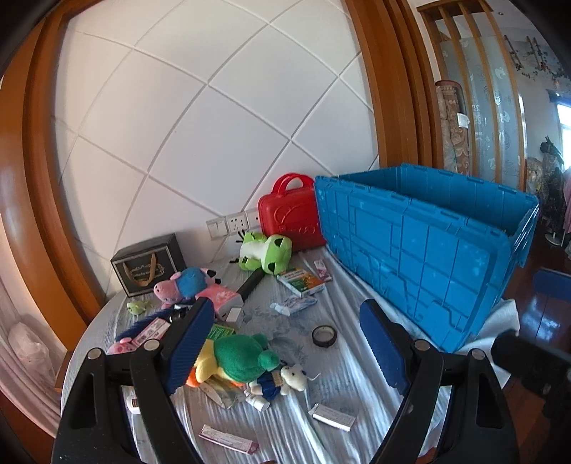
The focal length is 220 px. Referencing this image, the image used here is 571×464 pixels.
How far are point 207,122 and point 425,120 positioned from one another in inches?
41.83

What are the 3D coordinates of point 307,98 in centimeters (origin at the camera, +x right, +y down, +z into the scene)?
(10.0, -61.4, 79.9)

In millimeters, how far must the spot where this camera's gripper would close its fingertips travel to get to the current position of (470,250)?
268

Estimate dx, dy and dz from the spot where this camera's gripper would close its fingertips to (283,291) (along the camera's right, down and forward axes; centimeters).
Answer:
(-0.1, 11.8, 52.4)

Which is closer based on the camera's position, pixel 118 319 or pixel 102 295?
pixel 118 319

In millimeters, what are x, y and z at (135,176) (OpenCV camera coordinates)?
(-579, -253, 684)

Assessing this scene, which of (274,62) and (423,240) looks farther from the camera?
(274,62)

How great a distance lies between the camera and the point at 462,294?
0.798 ft

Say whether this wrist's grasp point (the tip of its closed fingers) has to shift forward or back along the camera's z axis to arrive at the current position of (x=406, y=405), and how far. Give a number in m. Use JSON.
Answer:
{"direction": "back", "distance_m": 0.086}

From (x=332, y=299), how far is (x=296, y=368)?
252 mm

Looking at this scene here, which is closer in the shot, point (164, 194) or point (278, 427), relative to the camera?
point (278, 427)

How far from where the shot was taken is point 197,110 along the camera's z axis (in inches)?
26.87

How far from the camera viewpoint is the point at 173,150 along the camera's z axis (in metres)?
0.707

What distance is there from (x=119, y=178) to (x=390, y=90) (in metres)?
1.256

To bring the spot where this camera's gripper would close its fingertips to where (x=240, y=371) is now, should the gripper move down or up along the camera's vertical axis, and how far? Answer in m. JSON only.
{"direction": "down", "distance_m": 0.183}

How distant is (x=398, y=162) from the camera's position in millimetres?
929

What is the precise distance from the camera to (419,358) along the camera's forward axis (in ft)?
0.206

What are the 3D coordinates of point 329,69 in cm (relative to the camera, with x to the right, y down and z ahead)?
(21.1, -79.3, 77.0)

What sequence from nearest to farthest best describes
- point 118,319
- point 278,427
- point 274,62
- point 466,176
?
point 278,427 < point 466,176 < point 118,319 < point 274,62

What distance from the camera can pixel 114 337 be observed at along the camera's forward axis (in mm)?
509

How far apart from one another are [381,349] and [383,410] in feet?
1.115

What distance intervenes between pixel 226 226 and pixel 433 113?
1241 mm

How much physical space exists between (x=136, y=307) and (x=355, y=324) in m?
0.677

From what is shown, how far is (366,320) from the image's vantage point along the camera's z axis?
10.5cm

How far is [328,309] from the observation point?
547 mm

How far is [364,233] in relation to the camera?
46.8 centimetres

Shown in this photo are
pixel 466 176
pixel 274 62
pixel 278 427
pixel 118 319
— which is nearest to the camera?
pixel 278 427
